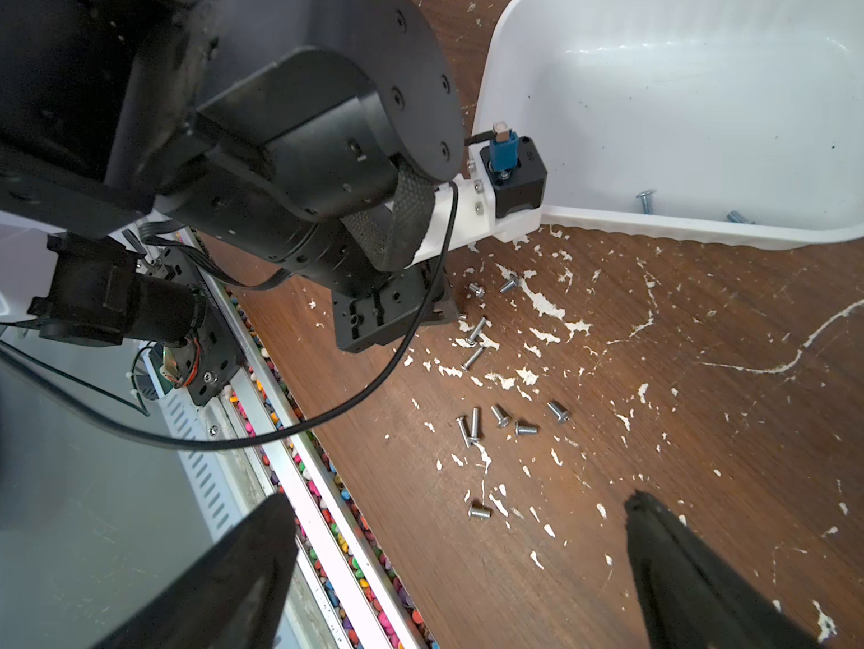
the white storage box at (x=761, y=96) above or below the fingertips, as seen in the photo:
Above.
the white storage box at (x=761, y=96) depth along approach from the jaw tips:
9.4 inches.
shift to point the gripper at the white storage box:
Right 8.4 inches, then up 3.6 inches.
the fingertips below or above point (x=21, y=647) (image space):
Above.
